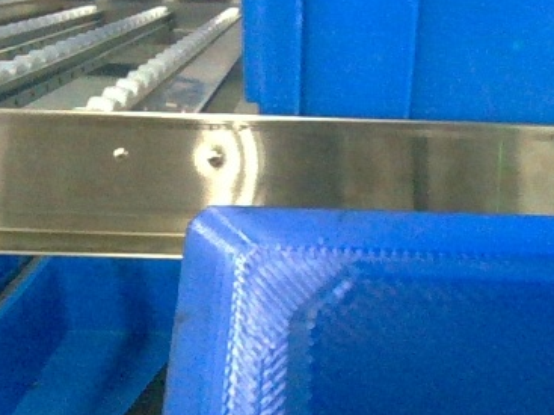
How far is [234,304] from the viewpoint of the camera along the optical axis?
0.236 feet

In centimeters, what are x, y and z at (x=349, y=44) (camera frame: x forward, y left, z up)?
(34.8, -4.2, 9.4)

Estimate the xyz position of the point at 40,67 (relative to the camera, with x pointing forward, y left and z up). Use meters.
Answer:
(0.709, 0.268, 0.160)

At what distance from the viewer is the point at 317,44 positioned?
0.349m

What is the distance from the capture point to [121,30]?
0.956m

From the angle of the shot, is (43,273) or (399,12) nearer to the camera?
(399,12)

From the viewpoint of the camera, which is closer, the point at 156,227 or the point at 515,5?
the point at 515,5

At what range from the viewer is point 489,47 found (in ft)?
1.123

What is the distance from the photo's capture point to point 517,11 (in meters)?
0.332

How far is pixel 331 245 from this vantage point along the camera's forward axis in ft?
0.244

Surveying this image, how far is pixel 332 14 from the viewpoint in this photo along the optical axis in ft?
1.119

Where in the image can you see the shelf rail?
[275, 171]

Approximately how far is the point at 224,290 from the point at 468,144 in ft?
0.979

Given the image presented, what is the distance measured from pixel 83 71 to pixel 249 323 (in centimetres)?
80.8

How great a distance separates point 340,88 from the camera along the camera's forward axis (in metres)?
0.360

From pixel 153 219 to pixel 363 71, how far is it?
160mm

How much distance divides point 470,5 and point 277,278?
1.010 feet

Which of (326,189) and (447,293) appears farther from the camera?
(326,189)
